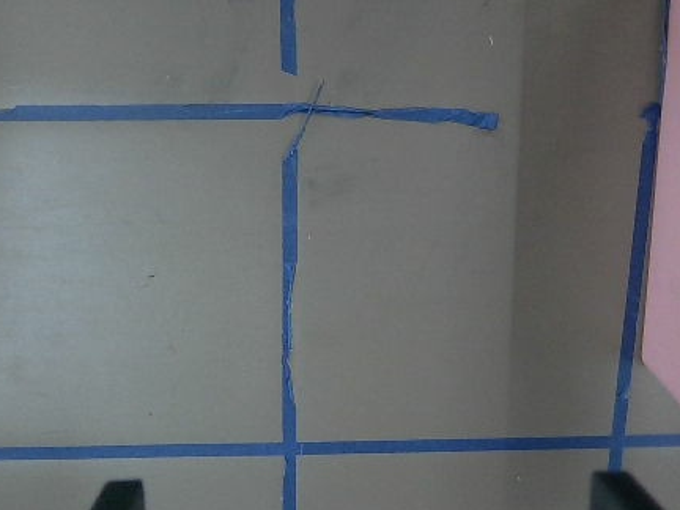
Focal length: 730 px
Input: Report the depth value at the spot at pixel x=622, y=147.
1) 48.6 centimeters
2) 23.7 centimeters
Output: 1
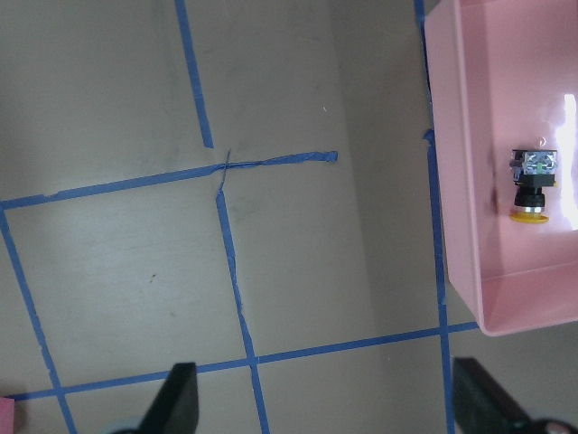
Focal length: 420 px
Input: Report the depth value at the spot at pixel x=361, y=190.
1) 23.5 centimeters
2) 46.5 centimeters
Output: 2
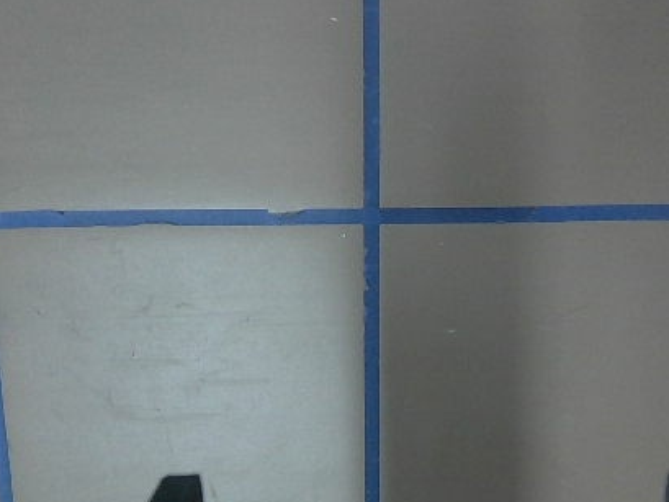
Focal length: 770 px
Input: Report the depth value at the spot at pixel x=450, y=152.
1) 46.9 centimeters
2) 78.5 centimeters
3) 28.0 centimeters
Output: 1
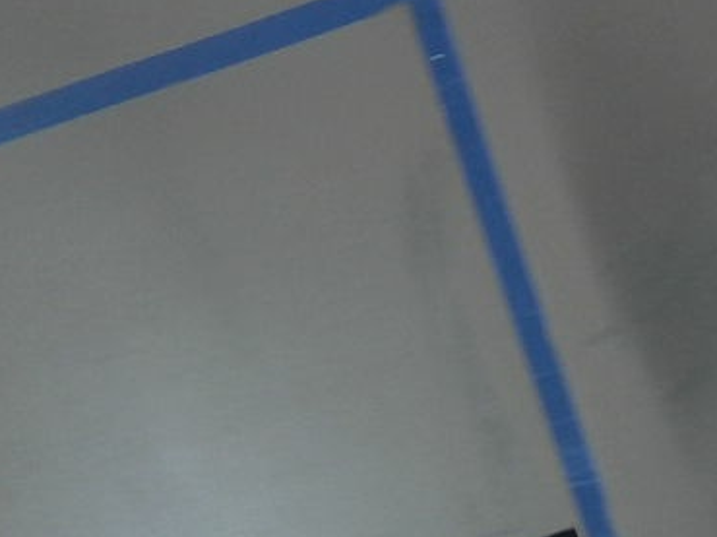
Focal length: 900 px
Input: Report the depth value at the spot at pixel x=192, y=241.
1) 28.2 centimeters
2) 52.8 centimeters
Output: 1
